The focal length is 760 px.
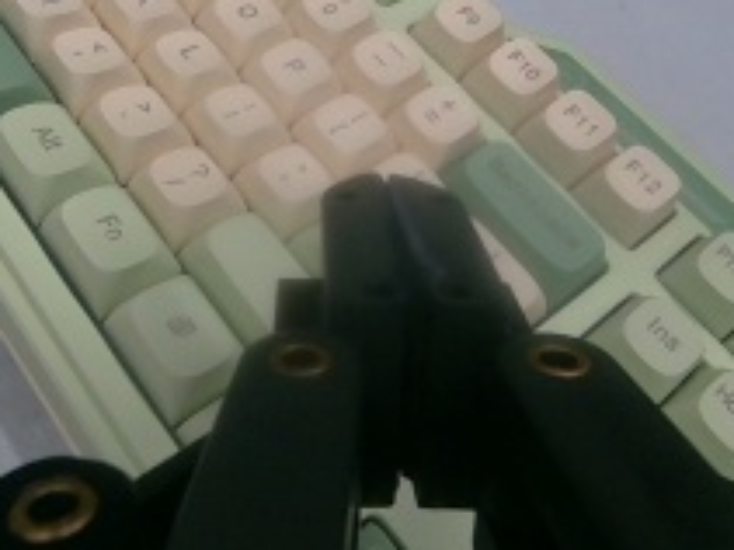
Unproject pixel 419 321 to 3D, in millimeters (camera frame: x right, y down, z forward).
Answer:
(5, 5, 81)

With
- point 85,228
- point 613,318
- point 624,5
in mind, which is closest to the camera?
point 85,228

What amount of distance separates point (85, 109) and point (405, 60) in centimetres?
7.2

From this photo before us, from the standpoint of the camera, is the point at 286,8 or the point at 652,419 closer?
the point at 652,419

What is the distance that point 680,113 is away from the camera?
0.831ft

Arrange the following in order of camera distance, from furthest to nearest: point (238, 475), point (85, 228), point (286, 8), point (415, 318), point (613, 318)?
point (286, 8)
point (613, 318)
point (85, 228)
point (415, 318)
point (238, 475)

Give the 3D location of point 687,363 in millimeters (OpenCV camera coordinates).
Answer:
(61, 17, 150)

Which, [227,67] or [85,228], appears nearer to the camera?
[85,228]

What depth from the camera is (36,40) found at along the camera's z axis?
0.154 metres

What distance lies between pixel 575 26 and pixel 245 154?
6.29 inches

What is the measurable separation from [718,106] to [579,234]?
0.449 feet

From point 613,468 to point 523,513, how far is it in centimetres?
1.2

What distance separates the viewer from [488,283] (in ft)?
0.274

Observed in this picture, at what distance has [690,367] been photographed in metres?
0.150

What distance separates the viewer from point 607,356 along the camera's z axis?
0.076 meters

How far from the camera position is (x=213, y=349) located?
12.9cm

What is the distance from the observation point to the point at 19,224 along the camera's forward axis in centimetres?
13.7

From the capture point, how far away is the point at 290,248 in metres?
0.146

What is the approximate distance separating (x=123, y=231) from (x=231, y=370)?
0.108 ft

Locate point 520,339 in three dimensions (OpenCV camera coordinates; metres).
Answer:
(0.015, 0.006, 0.078)

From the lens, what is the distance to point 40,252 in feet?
0.446
